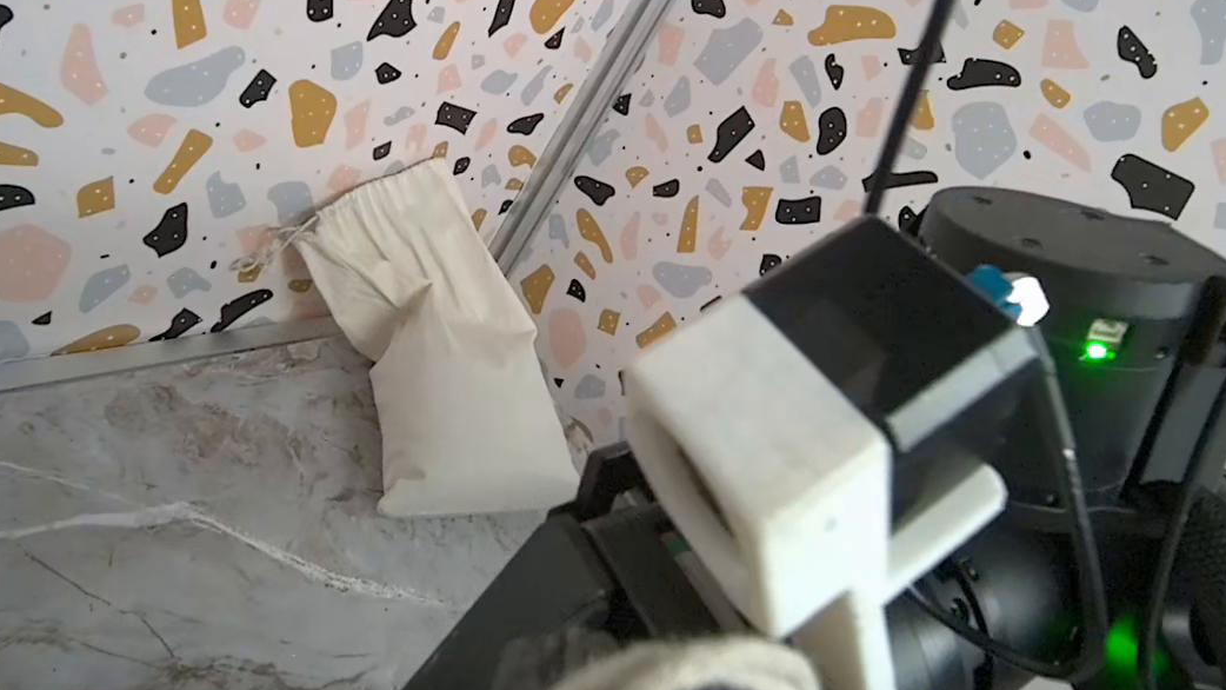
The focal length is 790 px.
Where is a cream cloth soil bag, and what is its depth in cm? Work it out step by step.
Position in the image: (426, 303)
Opposite edges: (380, 180), (487, 512)
Apparent span = √((487 − 380)² + (512 − 180)²) = 349 px
Physical span ≈ 27.4 cm
Distance from the camera = focal length × physical span / apparent span = 790 × 27.4 / 349 = 62.0 cm
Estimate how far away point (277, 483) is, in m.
0.55
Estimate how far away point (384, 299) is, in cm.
67.7
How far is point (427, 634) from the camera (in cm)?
51.9
